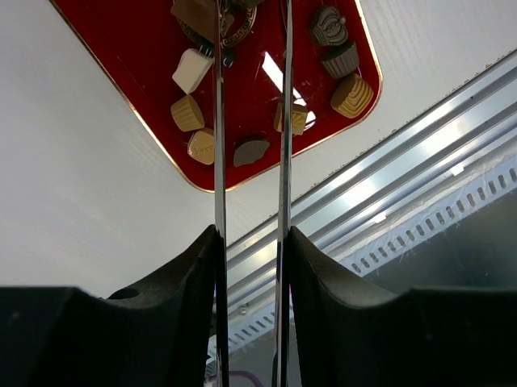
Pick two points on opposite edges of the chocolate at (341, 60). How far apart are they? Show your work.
Actual span ≈ 2.0 cm
Opposite edges: (335, 47), (348, 74)
Apparent span = √((348 − 335)² + (74 − 47)²) = 30 px
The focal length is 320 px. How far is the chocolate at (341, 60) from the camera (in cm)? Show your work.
Distance from the camera = focal length × actual span ÷ apparent span = 320 × 2.0 ÷ 30 = 21.3 cm
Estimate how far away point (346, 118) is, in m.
0.241
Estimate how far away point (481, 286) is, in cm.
37.4
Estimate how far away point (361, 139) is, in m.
0.272
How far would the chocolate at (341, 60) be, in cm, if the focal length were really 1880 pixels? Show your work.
Distance from the camera = focal length × actual span ÷ apparent span = 1880 × 2.0 ÷ 30 = 125.3 cm
